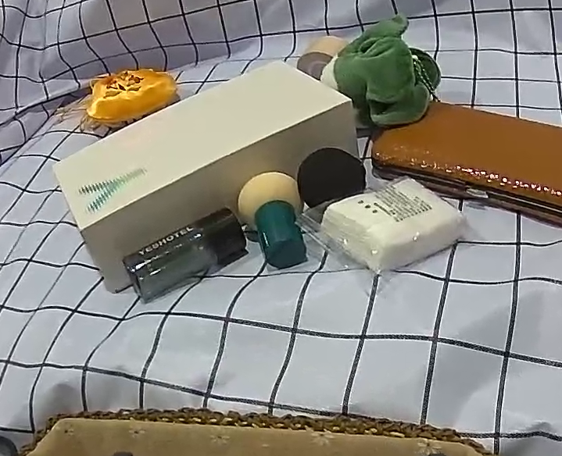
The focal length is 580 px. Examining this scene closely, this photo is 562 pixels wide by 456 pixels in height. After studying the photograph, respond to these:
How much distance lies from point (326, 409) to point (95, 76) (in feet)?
1.561

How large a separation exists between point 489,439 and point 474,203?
14.9cm

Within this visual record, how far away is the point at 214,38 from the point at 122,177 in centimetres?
27.7

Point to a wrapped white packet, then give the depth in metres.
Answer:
[394, 233], 0.281 metres

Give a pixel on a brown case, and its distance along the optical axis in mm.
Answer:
[499, 163], 323 mm

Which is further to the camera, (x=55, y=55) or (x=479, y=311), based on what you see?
(x=55, y=55)

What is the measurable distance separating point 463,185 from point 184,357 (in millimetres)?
183

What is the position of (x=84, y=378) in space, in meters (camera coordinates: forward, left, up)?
(0.283, 0.102, -0.075)

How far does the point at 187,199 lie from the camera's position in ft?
1.081

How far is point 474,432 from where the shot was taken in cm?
22.5

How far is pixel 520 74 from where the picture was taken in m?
0.438

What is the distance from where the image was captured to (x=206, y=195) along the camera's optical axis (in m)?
0.334

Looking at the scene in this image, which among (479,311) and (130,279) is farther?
(130,279)

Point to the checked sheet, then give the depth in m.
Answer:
[503,354], 0.244 m

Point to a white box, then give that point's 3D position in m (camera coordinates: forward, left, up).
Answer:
(206, 159), at (0.331, 0.042, 0.039)

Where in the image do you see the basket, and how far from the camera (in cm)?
(269,425), 24.8 cm

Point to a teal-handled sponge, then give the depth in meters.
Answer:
[273, 214], 0.321 meters

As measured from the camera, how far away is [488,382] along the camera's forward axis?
9.43 inches

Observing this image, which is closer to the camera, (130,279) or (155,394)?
(155,394)

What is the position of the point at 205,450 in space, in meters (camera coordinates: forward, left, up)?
(0.255, 0.035, -0.102)

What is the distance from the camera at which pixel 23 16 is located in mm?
569

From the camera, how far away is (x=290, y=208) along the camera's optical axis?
0.327 meters

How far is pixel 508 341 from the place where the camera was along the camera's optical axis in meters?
0.246
